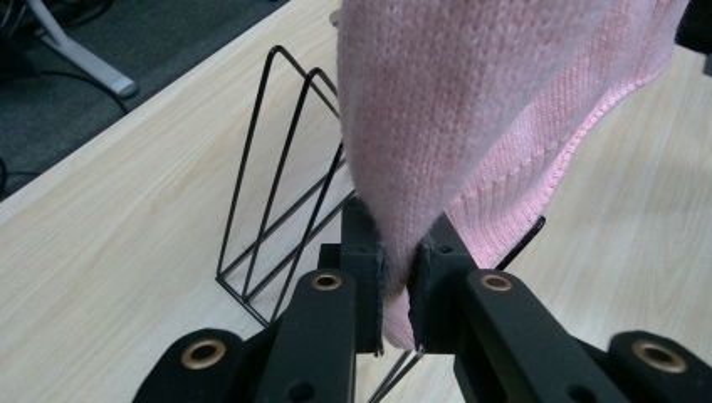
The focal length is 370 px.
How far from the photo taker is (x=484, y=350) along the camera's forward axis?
0.063 metres

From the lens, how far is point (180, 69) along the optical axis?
1397 millimetres

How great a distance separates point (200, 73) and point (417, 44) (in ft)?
1.393

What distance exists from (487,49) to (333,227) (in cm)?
28.4

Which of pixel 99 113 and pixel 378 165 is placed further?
pixel 99 113

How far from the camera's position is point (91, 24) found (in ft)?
4.862

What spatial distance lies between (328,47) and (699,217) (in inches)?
17.60

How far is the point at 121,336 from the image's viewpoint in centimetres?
28.2

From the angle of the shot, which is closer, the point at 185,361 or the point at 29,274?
the point at 185,361

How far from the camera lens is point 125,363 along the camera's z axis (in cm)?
27.4

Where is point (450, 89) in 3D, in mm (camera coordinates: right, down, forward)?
(17, -21, 67)

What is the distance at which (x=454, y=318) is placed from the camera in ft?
0.268

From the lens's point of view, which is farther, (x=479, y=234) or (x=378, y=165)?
(x=479, y=234)

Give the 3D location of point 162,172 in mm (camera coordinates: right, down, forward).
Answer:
(-191, -29, 356)

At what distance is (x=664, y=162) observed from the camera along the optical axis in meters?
0.401

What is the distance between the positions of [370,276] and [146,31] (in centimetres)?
178.8

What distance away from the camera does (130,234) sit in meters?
0.323

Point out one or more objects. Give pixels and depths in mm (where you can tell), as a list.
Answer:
- wire rack (277, 202)
- pink knit (398, 284): 96 mm
